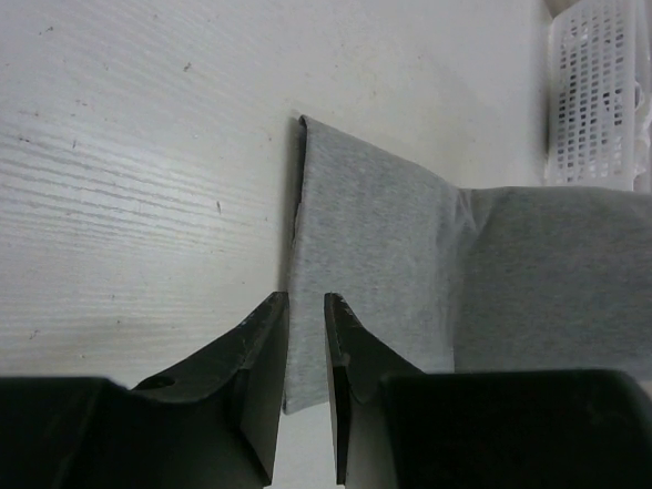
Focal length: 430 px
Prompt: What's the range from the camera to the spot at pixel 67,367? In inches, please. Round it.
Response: Roughly 6 inches from the viewpoint.

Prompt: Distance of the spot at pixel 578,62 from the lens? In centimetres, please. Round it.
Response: Maybe 60 centimetres.

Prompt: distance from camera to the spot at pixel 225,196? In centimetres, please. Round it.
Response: Estimated at 21 centimetres.

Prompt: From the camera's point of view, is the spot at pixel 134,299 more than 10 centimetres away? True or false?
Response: true

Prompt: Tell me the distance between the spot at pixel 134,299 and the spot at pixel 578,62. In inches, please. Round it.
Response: Somewhere around 26 inches.

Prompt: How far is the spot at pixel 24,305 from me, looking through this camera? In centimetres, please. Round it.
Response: I'd estimate 15 centimetres.

